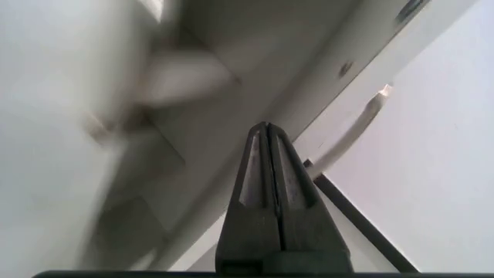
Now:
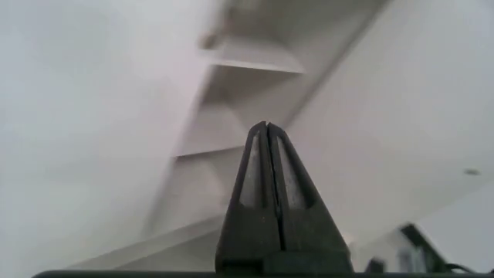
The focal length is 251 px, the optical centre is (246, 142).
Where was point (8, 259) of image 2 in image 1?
out of view
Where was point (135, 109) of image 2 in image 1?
out of view
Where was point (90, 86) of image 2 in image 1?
out of view
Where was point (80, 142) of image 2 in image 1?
out of view
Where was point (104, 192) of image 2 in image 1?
out of view
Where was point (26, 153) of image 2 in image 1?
out of view
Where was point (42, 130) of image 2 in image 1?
out of view
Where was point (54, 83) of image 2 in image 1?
out of view
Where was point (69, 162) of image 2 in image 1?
out of view
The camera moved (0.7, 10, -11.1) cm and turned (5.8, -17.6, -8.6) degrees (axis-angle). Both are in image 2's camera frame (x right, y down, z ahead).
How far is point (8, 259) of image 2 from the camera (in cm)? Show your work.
Same point in image 1: out of view, so can't triangulate
Depth by eye ≈ 34.5 cm
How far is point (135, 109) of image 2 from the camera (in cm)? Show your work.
Same point in image 1: out of view, so can't triangulate
Depth by eye ≈ 31.1 cm
